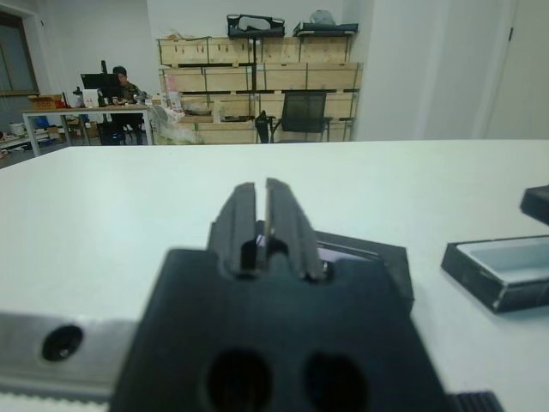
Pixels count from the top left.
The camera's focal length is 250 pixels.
I'm checking: pixel (457, 337) further than 8 cm from the camera? Reply YES or NO. YES
I'm checking: pixel (424, 112) further than 440 cm from the camera? Reply YES or NO. NO
I'm checking: pixel (234, 166) further than 63 cm from the camera? Reply YES or NO. NO
I'm checking: pixel (28, 63) further than 900 cm from the camera? Reply YES or NO. NO
I'm checking: pixel (30, 177) further than 30 cm from the camera? Reply YES or NO. YES
